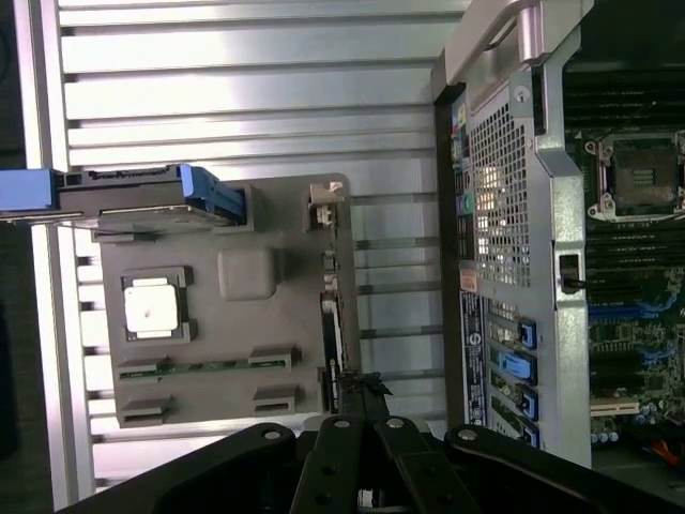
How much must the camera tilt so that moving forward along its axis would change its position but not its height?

88°

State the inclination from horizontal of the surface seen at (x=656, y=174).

1°

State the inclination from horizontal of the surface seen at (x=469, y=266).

88°

